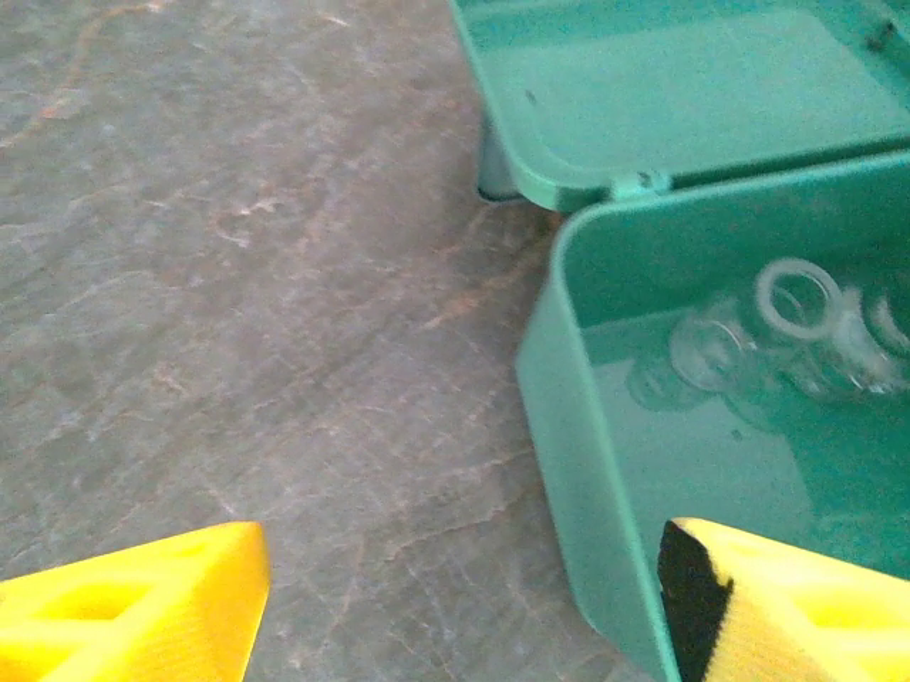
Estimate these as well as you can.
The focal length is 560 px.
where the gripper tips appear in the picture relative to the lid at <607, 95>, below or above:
below
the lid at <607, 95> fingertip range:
22.7 centimetres
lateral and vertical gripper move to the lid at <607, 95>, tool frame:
right by 6.8 centimetres and up by 6.3 centimetres
